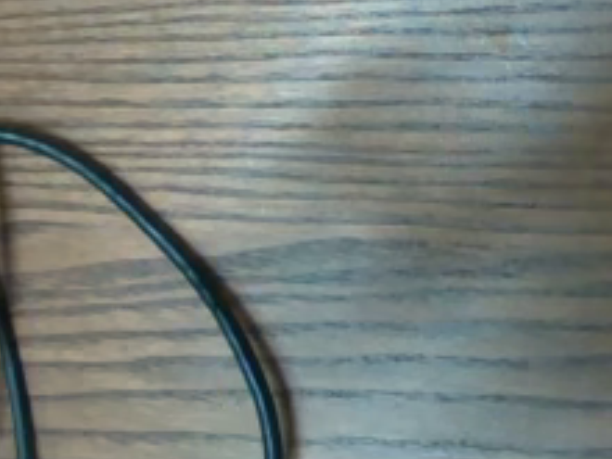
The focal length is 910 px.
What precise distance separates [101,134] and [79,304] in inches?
1.78

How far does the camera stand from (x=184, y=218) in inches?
8.47

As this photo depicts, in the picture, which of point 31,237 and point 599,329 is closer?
point 599,329

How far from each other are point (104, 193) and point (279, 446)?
0.245 ft

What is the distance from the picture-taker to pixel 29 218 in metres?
0.228

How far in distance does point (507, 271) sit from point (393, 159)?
34mm

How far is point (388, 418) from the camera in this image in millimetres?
212

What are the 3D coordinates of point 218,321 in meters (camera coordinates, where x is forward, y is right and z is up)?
(0.216, -0.021, -0.022)

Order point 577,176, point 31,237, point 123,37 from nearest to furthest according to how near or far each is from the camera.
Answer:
point 577,176 < point 123,37 < point 31,237

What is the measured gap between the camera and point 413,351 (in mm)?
206

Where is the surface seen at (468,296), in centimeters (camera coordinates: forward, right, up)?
(19.9, 3.5, -1.4)

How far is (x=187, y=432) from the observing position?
0.751 ft

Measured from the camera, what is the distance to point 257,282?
8.41 inches

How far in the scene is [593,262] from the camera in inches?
7.48

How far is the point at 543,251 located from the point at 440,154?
3.0cm

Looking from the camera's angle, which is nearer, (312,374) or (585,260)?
(585,260)

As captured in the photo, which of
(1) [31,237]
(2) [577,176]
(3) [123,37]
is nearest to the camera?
(2) [577,176]

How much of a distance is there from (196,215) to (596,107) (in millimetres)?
92

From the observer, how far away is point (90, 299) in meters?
0.228

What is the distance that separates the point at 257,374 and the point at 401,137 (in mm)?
66

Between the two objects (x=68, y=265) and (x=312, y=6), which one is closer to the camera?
(x=312, y=6)

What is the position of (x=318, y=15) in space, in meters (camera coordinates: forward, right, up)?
(0.195, 0.002, 0.046)

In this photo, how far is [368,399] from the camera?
0.212m
